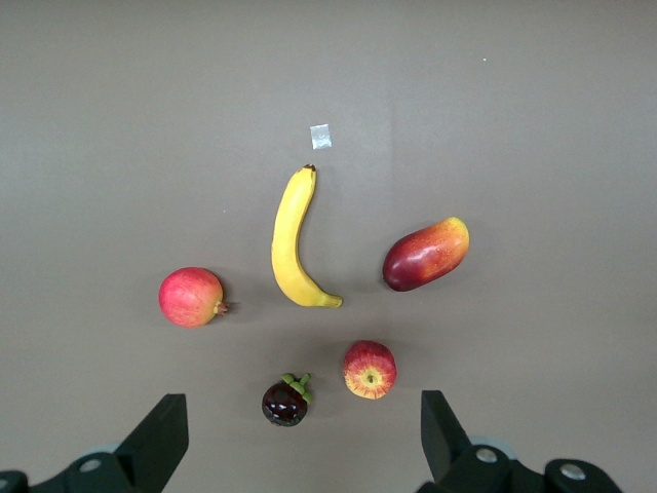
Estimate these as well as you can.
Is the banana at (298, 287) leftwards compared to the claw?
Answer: Yes.
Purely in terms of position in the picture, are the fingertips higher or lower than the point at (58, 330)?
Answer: Lower.
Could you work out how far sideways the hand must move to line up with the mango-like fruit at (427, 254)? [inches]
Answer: right by 4.9
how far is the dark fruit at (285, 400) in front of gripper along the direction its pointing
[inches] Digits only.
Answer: 13.3
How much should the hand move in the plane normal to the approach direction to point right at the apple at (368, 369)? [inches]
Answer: right by 2.2; down by 4.5
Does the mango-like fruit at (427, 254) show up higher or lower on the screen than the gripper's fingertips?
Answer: Higher.
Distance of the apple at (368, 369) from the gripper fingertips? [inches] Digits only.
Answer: 13.8
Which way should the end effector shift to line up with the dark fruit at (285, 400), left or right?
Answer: left
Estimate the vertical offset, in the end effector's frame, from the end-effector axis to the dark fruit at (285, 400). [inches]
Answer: down by 6.4
